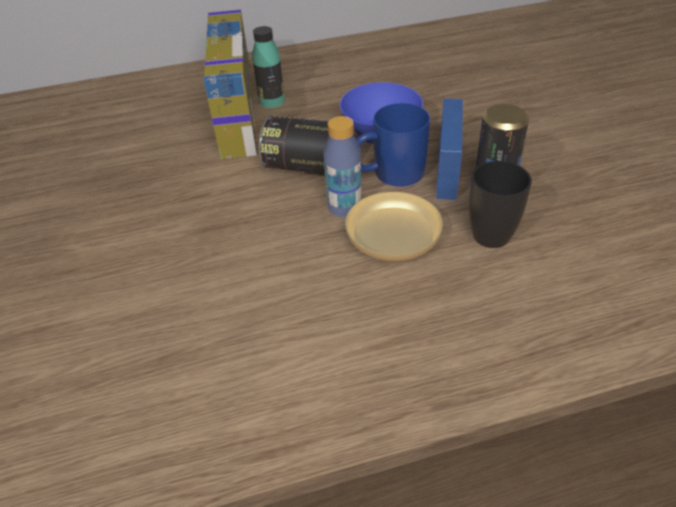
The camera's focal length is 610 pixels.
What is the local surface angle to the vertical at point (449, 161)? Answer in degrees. 0
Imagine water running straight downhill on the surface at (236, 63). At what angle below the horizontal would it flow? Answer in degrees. 0
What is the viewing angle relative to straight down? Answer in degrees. 46
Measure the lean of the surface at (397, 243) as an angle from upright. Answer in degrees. 90
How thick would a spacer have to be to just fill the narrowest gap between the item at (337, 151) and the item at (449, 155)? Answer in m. 0.099
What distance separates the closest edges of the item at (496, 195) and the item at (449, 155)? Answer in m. 0.045
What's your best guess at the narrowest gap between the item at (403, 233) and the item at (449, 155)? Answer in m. 0.033
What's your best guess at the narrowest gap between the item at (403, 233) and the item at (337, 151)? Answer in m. 0.005
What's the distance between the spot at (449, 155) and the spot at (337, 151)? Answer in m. 0.143
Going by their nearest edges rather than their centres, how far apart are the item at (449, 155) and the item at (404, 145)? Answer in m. 0.016
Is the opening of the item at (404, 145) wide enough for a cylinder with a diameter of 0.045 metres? yes
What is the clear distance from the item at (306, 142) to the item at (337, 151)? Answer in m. 0.020
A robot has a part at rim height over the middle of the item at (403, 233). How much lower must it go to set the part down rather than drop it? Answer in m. 0.018
